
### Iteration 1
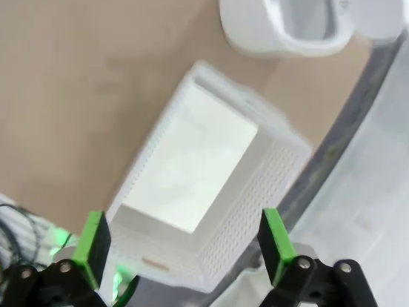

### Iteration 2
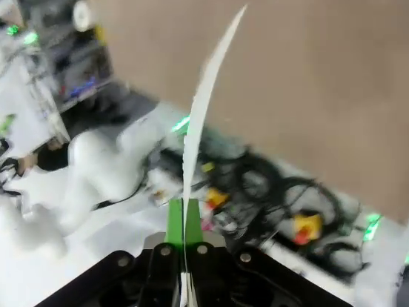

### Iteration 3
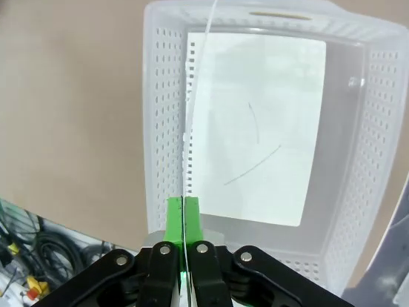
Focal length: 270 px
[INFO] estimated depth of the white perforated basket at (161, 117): 24.4cm
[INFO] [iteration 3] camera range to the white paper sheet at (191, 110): 28.2cm
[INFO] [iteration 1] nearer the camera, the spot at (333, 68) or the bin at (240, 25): The bin at (240, 25)
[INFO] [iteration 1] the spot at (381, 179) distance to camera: 128.4cm
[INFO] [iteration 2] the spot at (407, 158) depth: 35.0cm
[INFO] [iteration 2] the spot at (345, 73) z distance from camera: 35.6cm
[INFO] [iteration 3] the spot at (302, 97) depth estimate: 25.3cm
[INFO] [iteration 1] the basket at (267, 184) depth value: 42.3cm
